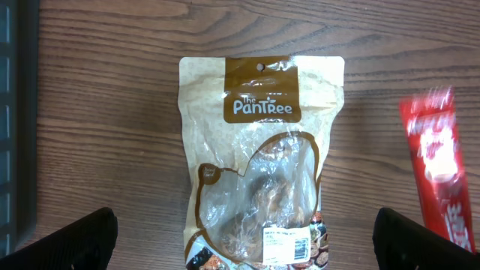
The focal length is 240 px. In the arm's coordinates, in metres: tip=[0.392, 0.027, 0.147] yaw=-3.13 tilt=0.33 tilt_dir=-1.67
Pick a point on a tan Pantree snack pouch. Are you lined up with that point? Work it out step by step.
Tan Pantree snack pouch: at (260, 103)
Spot straight below the gripper: (234, 153)
Offset right in the picture ≈ 0.024 m
Offset up in the picture ≈ 0.045 m
Picture right, in the arm's axes = (cos(yaw), sin(yaw)) = (cos(-3.13), sin(-3.13)) = (-1.000, -0.012)
Picture up, in the arm's axes = (-sin(yaw), cos(yaw)) = (0.012, -1.000)
Move = offset right * picture right + offset up * picture up = 0.024 * (-1.000, -0.012) + 0.045 * (0.012, -1.000) = (-0.023, -0.045) m
New position = tip + move = (0.392, 0.027) + (-0.023, -0.045) = (0.369, -0.018) m
Distance to move = sqrt((-0.023)^2 + (-0.045)^2) = 0.051 m
Lined up (within 0.02 m)? 0.051 >= 0.02, so no
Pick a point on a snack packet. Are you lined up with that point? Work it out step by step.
Snack packet: at (427, 109)
Spot straight below the gripper: (234, 153)
Offset right in the picture ≈ 0.132 m
Offset up in the picture ≈ 0.042 m
Picture right, in the arm's axes = (cos(yaw), sin(yaw)) = (cos(-3.13), sin(-3.13)) = (-1.000, -0.012)
Picture up, in the arm's axes = (-sin(yaw), cos(yaw)) = (0.012, -1.000)
Move = offset right * picture right + offset up * picture up = 0.132 * (-1.000, -0.012) + 0.042 * (0.012, -1.000) = (-0.131, -0.044) m
New position = tip + move = (0.392, 0.027) + (-0.131, -0.044) = (0.261, -0.017) m
Distance to move = sqrt((-0.131)^2 + (-0.044)^2) = 0.138 m
Lined up (within 0.02 m)? 0.138 >= 0.02, so no
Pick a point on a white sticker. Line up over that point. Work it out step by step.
White sticker: at (287, 244)
Spot straight below the gripper: (234, 153)
Offset right in the picture ≈ 0.052 m
Offset up in the picture ≈ -0.090 m
Picture right, in the arm's axes = (cos(yaw), sin(yaw)) = (cos(-3.13), sin(-3.13)) = (-1.000, -0.012)
Picture up, in the arm's axes = (-sin(yaw), cos(yaw)) = (0.012, -1.000)
Move = offset right * picture right + offset up * picture up = 0.052 * (-1.000, -0.012) + (-0.090) * (0.012, -1.000) = (-0.053, 0.089) m
New position = tip + move = (0.392, 0.027) + (-0.053, 0.089) = (0.339, 0.116) m
Distance to move = sqrt((-0.053)^2 + 0.089^2) = 0.104 m
Lined up before the move (within 0.02 m)? 0.104 >= 0.02, so no
